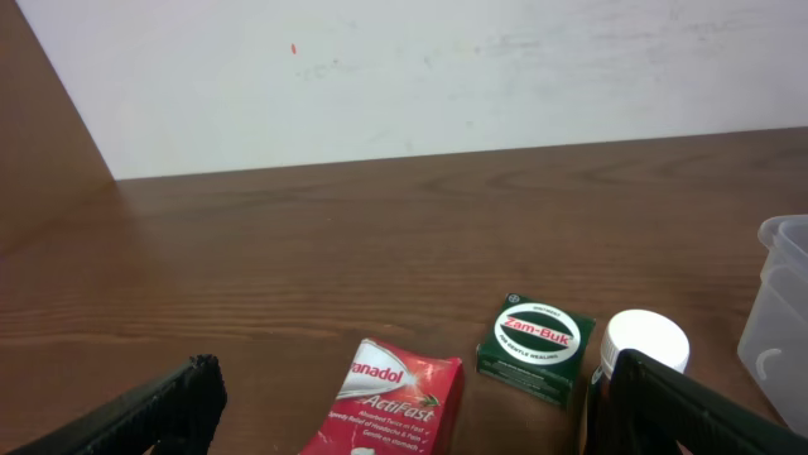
Input: Moving the gripper left: does that take it away from the green Zam-Buk box @ [532, 349]? Answer yes or no.
Output: Yes.
Input: Imagine someone sliding the red Panadol packet over to the green Zam-Buk box @ [532, 349]. Right or left, in the image?
Output: right
Input: Based on this camera view, which vertical direction (up or down) moves the gripper toward the red Panadol packet?
Output: down
